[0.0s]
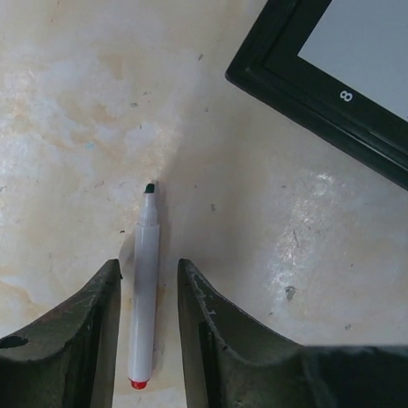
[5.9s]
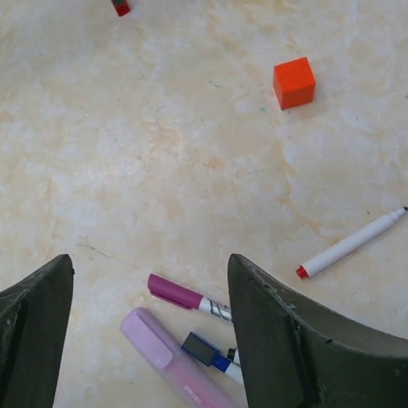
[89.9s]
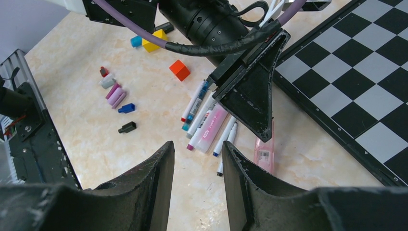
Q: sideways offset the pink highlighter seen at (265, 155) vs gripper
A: Right: 90 mm.
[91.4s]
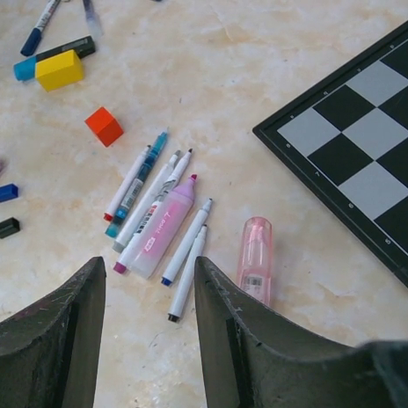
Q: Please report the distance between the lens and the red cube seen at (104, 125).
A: 378 mm.
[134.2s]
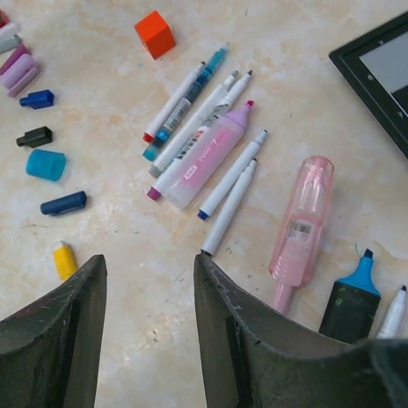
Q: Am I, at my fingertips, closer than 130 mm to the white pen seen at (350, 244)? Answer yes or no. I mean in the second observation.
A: No.
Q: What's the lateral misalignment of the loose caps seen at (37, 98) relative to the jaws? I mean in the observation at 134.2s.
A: Left: 115 mm.
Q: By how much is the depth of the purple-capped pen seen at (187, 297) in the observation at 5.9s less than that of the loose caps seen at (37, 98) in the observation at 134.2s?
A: 98 mm.
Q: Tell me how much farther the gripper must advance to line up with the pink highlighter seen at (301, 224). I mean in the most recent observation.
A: 76 mm.
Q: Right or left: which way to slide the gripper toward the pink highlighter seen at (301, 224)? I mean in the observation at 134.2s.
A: Right.
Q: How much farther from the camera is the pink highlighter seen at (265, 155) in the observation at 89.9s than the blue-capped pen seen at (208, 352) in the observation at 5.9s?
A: 38 mm.
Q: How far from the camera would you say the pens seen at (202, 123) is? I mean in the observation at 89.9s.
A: 338 mm.
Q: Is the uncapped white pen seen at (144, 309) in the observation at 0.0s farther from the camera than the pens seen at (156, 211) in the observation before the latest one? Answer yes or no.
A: No.
